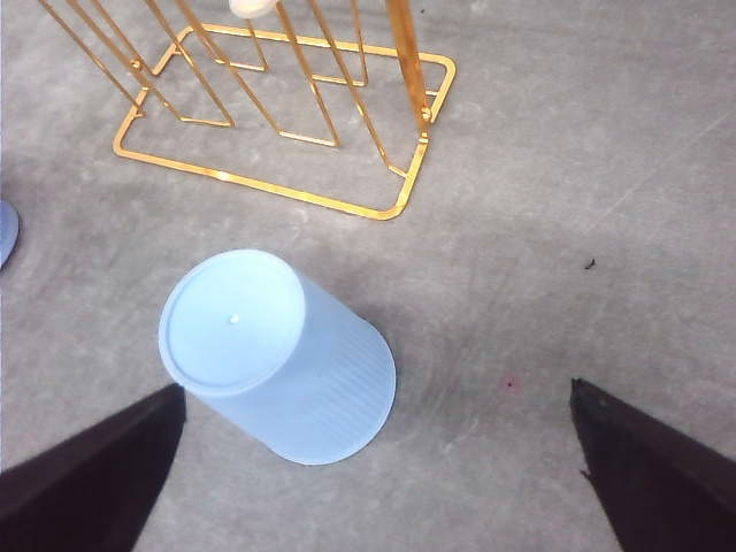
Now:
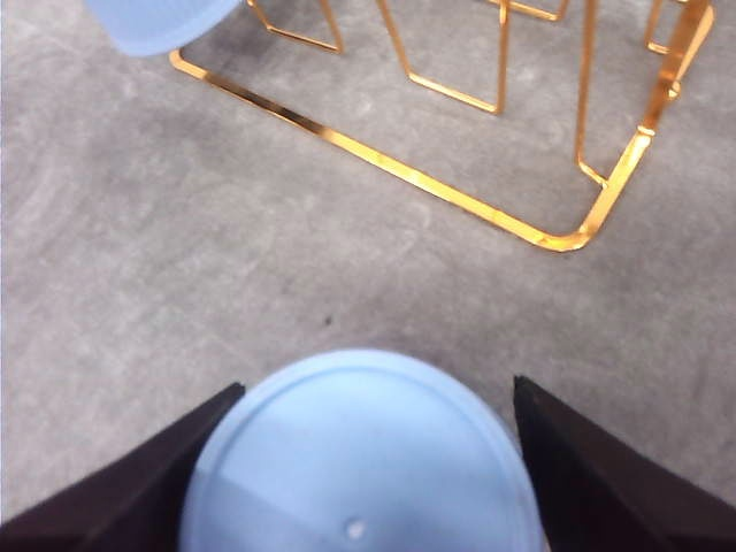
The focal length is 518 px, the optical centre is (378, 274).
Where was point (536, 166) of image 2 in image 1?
[366, 173]
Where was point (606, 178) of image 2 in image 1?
[406, 172]
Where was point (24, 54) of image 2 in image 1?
[0, 166]
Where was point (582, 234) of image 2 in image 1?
[398, 206]
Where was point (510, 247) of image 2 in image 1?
[358, 223]
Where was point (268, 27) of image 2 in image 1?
[181, 118]
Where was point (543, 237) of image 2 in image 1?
[376, 213]
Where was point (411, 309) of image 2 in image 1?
[302, 273]
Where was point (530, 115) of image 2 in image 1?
[359, 144]
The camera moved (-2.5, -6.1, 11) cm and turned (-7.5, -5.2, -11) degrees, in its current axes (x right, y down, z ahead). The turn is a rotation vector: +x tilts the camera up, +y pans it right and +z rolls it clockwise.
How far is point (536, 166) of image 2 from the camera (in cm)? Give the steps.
Match in image 1: (366, 173)
Lens distortion: small
Without the rotation = (366, 173) rotated by (7.5, 5.2, 11) degrees = (440, 104)
Parallax in x = 440 - 536 = -96 px
Pixels from centre = 440 - 378 = 62 px
Depth = (focal length * move right - pixels from centre * move ahead) / parallax = (518 * (-2.5) - 62 * 11) / (-96) = (-1295 - 682) / (-96) = -1977 / (-96) = 20.6 cm
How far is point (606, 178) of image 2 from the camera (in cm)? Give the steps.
Match in image 1: (406, 172)
Lens distortion: small
Without the rotation = (406, 172) rotated by (7.5, 5.2, 11) degrees = (482, 110)
Parallax in x = 482 - 606 = -124 px
Pixels from centre = 482 - 378 = 104 px
Depth = (focal length * move right - pixels from centre * move ahead) / parallax = (518 * (-2.5) - 104 * 11) / (-124) = (-1295 - 1144) / (-124) = -2439 / (-124) = 19.7 cm
